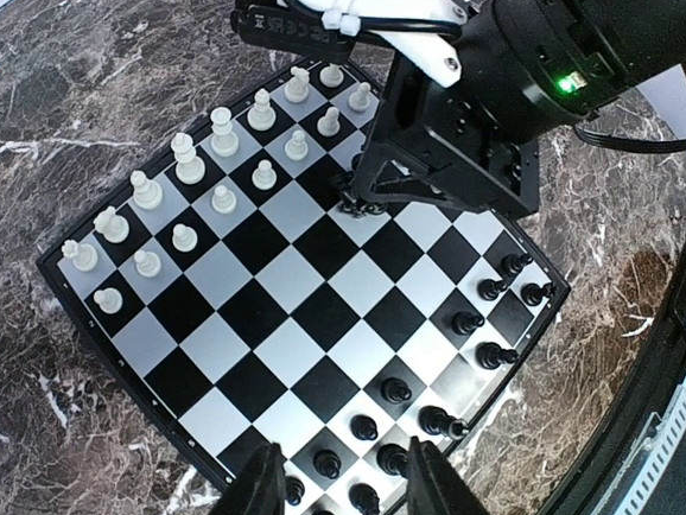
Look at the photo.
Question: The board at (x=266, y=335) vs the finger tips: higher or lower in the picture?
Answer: higher

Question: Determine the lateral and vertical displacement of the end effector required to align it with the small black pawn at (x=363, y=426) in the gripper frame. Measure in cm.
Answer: right 1.4 centimeters; down 10.8 centimeters

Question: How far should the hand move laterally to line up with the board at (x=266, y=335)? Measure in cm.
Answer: left 4.5 centimeters

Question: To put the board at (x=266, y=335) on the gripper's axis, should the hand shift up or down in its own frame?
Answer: down

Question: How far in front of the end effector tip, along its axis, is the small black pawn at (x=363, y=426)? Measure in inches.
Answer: 4.1 inches

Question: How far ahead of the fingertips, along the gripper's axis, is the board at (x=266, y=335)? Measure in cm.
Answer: 13.4 centimeters

